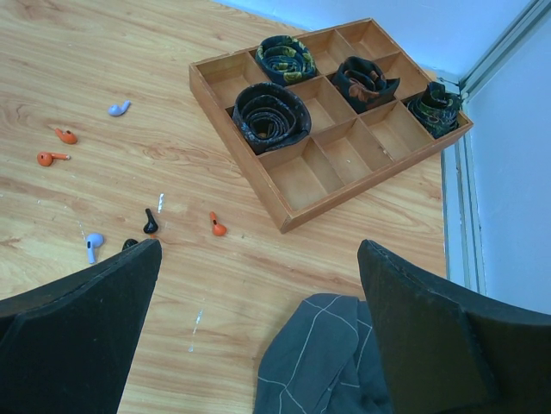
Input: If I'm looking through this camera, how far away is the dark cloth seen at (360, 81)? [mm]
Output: about 503 mm
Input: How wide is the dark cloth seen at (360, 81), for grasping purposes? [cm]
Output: about 8.5 cm
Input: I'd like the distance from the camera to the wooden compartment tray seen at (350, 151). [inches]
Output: about 19.5 in
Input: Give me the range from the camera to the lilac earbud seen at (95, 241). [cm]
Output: about 36.0 cm
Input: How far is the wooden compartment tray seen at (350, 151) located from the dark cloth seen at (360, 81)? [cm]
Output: about 10.9 cm
